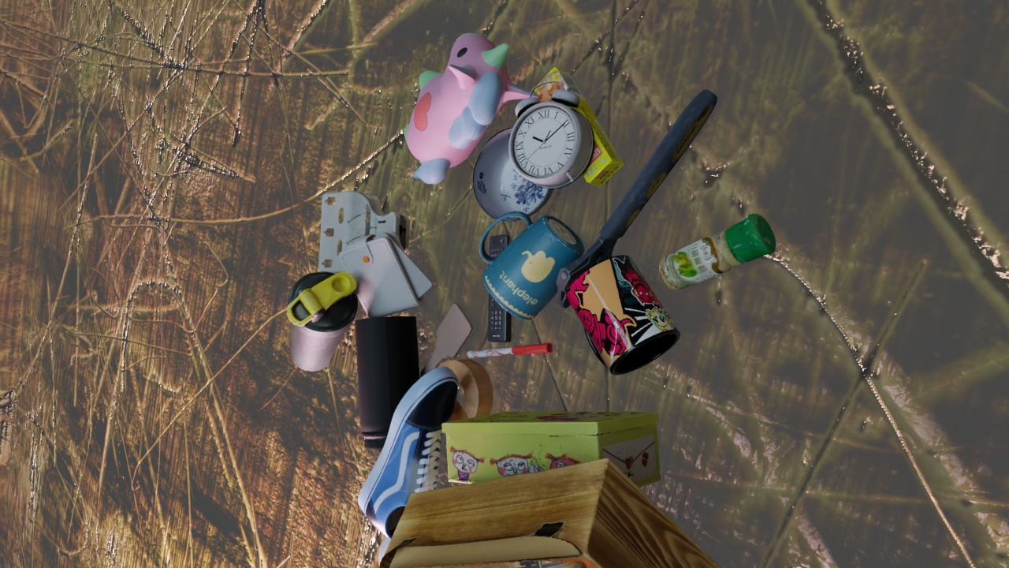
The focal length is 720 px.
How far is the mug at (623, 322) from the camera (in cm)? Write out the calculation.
Edges: (587, 268), (648, 363)
Real span: about 12.1 cm
Span in the image = sqrt((648 - 587)^2 + (363 - 268)^2) = 113 px
Depth = focal length * real span / span in the image = 720 * 12.1 / 113 = 77.1 cm
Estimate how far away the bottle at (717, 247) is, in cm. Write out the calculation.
Edges: (663, 281), (771, 227)
Real span: about 11.8 cm
Span in the image = sqrt((771 - 663)^2 + (281 - 227)^2) = 121 px
Depth = focal length * real span / span in the image = 720 * 11.8 / 121 = 70.2 cm
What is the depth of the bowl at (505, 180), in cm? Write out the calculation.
Edges: (486, 142), (533, 213)
Real span: about 10.3 cm
Span in the image = sqrt((533 - 486)^2 + (213 - 142)^2) = 85 px
Depth = focal length * real span / span in the image = 720 * 10.3 / 85 = 87.2 cm
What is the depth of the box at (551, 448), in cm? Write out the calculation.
Edges: (446, 447), (658, 449)
Real span: about 23.5 cm
Span in the image = sqrt((658 - 446)^2 + (449 - 447)^2) = 212 px
Depth = focal length * real span / span in the image = 720 * 23.5 / 212 = 79.8 cm
